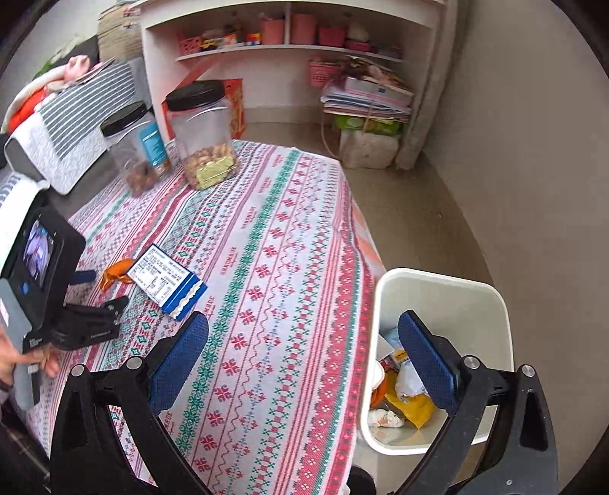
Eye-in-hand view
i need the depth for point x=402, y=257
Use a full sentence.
Judging by eye, point x=402, y=257 is 61.9 cm from the camera.
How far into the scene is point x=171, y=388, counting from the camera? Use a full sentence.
The picture puts point x=171, y=388 at a depth of 6.5 cm.
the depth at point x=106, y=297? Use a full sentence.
The camera is separated from point x=106, y=297 by 22.8 cm.
